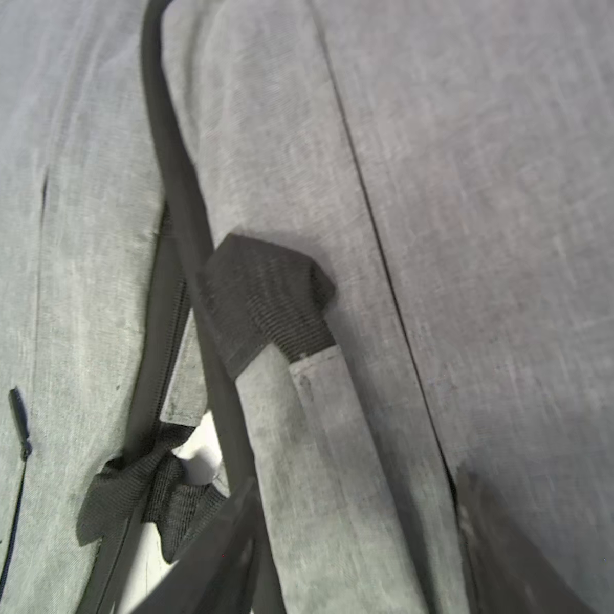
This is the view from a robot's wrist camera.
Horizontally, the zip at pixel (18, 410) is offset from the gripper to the left.
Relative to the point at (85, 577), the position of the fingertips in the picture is higher.
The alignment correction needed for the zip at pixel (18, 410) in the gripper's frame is 19 cm left and 5 cm down.
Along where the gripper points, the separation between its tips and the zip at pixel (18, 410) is 8 cm.
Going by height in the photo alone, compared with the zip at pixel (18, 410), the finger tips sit lower.
